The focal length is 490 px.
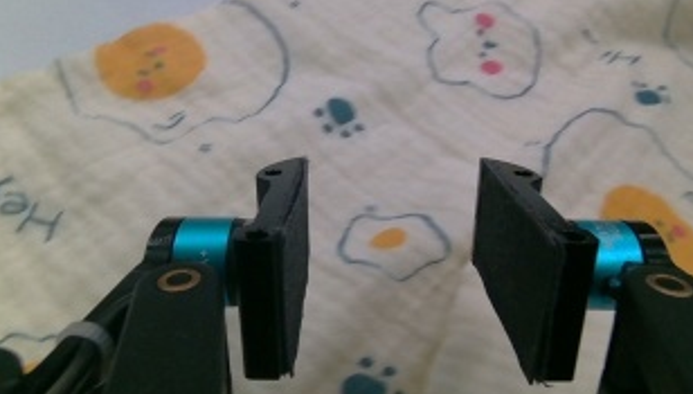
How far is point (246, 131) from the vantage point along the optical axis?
0.163 metres

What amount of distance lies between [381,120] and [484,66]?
54 mm

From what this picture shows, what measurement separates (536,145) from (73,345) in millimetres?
158

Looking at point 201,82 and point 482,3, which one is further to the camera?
point 482,3

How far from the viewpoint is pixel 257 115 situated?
167 mm

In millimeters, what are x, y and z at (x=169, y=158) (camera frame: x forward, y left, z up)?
(154, 56, 12)

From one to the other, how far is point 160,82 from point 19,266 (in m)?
0.074

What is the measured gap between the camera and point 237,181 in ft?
0.503

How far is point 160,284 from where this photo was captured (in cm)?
6.8

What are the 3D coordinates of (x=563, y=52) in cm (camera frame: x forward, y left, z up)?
(20.5, -9.3, 6.2)

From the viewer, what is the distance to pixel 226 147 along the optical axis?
0.159 meters

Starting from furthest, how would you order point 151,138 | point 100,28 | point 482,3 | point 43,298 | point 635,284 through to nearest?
point 482,3 → point 100,28 → point 151,138 → point 43,298 → point 635,284

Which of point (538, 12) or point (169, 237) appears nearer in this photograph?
point (169, 237)

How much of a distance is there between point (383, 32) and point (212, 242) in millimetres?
145

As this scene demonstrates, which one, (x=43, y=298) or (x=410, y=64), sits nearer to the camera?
(x=43, y=298)

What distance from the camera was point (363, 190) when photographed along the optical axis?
0.516 ft

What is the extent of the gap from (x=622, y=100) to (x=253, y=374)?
0.184m

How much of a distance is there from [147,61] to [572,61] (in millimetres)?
170

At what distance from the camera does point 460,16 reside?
0.684 feet

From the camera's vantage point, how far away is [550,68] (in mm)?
198

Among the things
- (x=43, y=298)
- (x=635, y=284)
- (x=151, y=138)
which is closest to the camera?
(x=635, y=284)

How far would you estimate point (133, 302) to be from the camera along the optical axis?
0.210 ft

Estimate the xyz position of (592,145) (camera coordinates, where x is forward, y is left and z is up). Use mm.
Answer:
(179, -91, 19)
